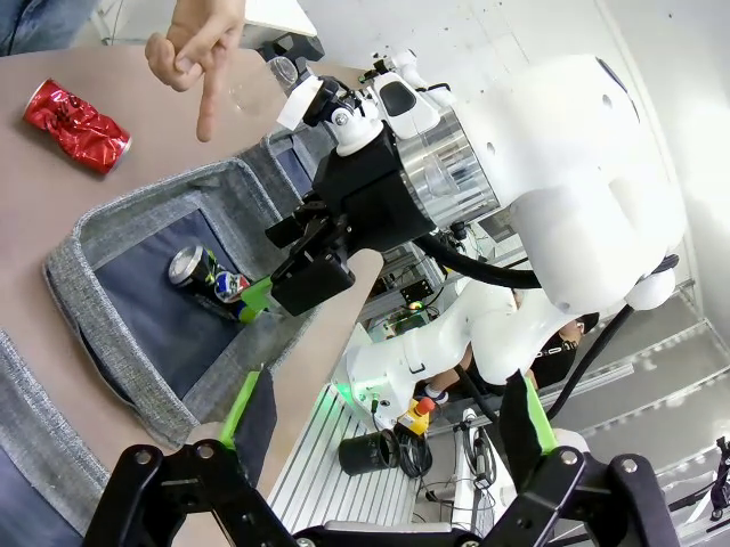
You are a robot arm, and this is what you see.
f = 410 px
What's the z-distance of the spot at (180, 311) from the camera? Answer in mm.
424mm
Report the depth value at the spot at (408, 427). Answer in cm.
99.7cm
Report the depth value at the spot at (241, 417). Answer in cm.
11.5cm
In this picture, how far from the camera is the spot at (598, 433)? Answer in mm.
2742mm
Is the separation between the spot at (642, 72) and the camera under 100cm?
no
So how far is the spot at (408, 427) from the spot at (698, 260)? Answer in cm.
359.1cm
